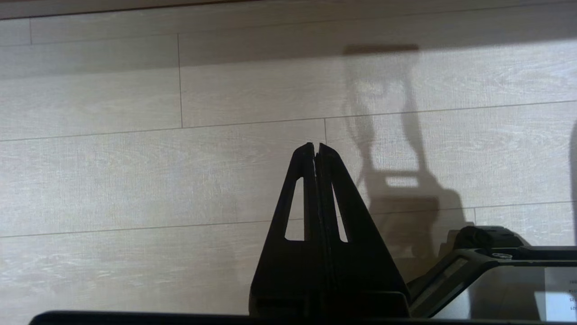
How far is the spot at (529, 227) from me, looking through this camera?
571 millimeters

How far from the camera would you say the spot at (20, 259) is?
593 millimeters

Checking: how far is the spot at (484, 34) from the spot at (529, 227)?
392 millimeters

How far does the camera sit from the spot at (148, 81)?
596 millimeters

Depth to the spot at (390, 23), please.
585 millimeters

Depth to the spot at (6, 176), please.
598 millimeters

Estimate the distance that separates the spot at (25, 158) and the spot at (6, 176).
52 millimeters

